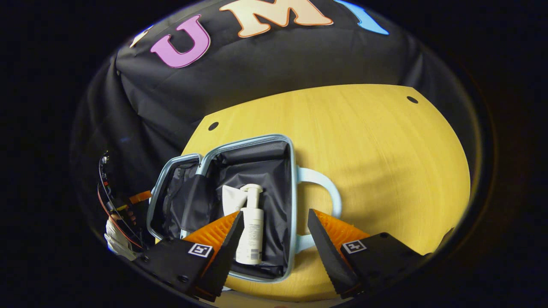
Query: The surface at (341,180) is how far from the camera (m)? No need to be exact.
Result: Seen from the camera, the surface at (341,180) lies at a depth of 0.25 metres.
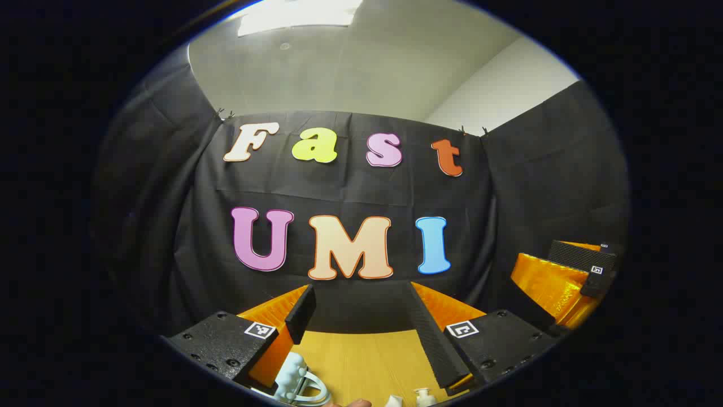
Query: The surface at (431,319) is how far from the camera (m)? No need to be exact.
Result: Seen from the camera, the surface at (431,319) lies at a depth of 0.08 metres.
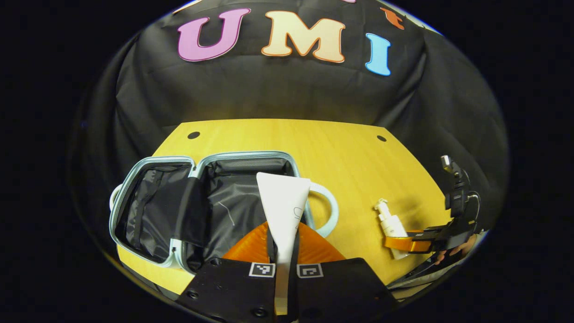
Query: The surface at (214,67) is how far from the camera (m)? No need to be exact.
Result: Seen from the camera, the surface at (214,67) lies at a depth of 0.43 metres.
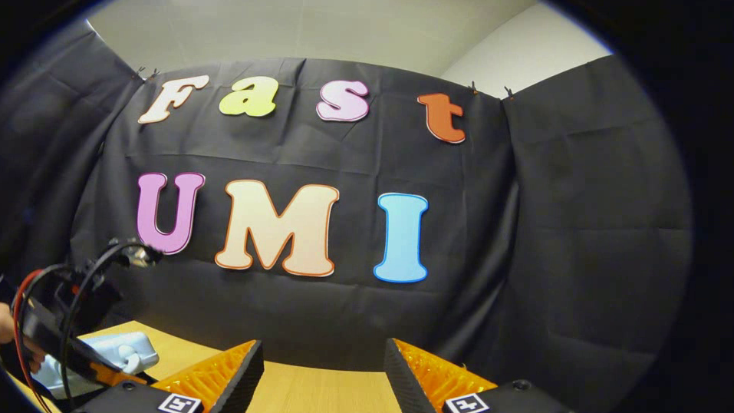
Query: The surface at (362,186) is how far from the camera (m)? No need to be exact.
Result: Seen from the camera, the surface at (362,186) lies at a depth of 0.83 metres.
